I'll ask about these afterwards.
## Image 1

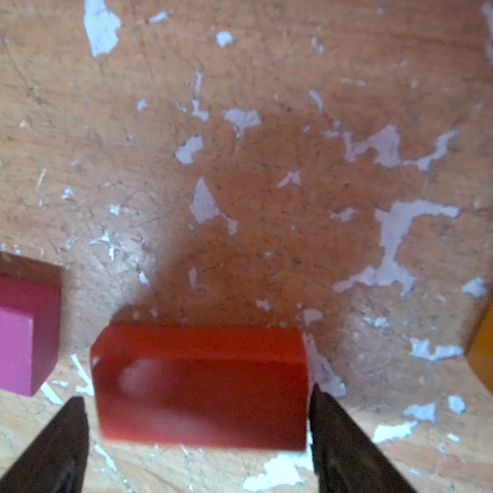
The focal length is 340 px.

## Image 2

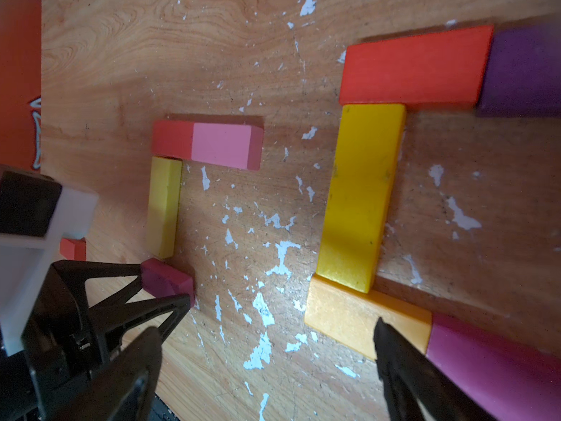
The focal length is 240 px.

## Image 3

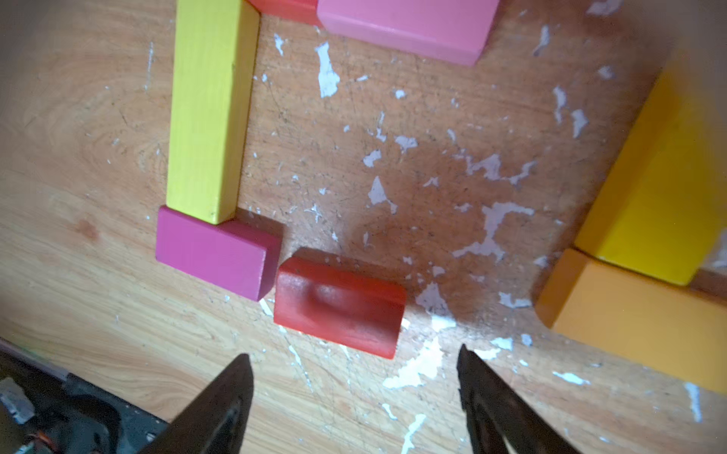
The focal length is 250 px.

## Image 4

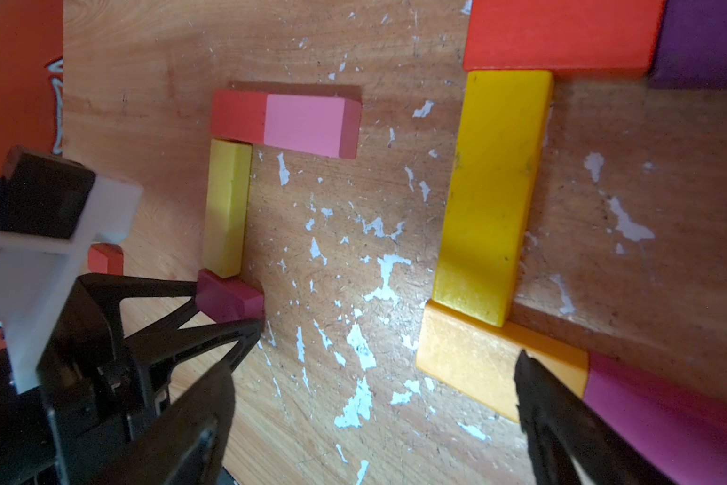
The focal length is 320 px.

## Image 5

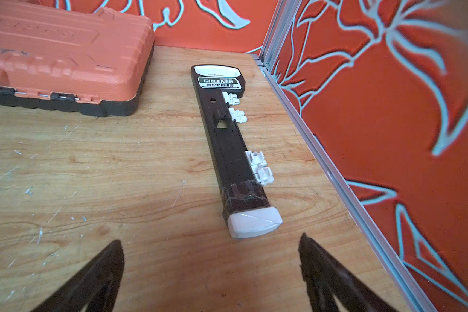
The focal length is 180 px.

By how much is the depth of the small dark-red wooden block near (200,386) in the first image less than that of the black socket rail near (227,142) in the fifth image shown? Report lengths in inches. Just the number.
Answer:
5.4
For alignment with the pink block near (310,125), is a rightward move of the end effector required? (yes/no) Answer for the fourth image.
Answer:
no
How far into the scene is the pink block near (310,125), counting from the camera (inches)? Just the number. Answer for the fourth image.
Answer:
6.8
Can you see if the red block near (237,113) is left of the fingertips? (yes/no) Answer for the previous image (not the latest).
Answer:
yes
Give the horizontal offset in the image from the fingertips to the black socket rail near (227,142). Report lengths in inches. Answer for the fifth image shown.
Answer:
right by 0.7
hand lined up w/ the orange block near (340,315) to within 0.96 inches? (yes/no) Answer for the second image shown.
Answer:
no
